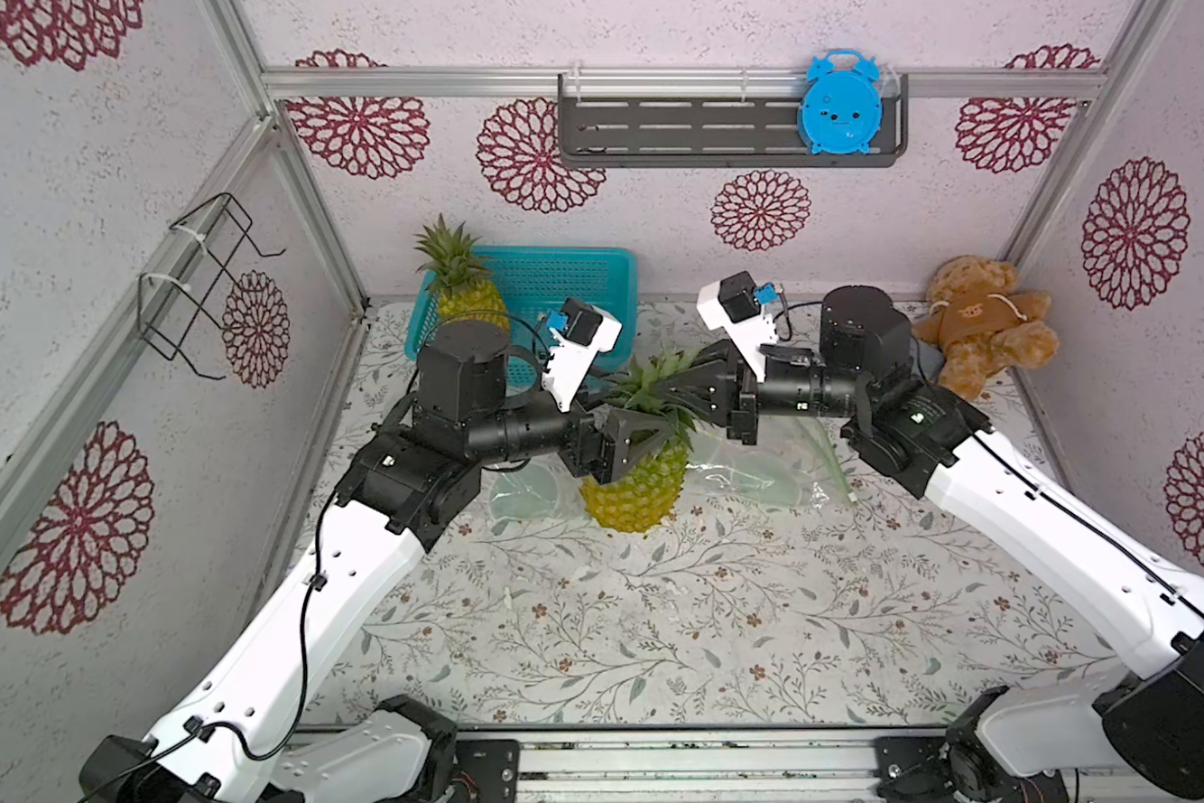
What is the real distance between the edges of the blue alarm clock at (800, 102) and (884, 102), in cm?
11.2
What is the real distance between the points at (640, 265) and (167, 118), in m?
0.707
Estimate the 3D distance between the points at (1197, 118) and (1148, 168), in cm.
8.9
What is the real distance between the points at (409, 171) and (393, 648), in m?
0.706
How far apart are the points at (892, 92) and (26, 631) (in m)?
1.151
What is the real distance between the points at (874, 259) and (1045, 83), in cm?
37.9
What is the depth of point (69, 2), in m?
0.651
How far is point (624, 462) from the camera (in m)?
0.591
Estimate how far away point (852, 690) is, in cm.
81.8
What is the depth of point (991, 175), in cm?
109.4
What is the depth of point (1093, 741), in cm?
52.1
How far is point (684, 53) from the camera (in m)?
0.940
